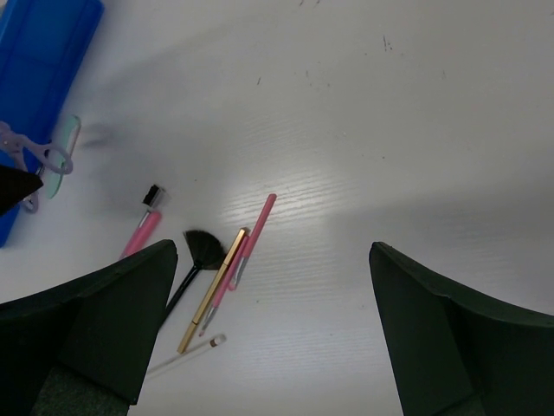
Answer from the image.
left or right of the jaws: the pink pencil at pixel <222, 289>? left
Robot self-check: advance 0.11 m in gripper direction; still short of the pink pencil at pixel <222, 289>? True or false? False
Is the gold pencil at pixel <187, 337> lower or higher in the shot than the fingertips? Lower
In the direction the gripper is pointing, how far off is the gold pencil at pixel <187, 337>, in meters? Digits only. 0.039
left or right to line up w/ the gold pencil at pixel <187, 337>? left
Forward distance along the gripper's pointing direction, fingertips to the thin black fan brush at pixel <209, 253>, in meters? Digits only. 0.100
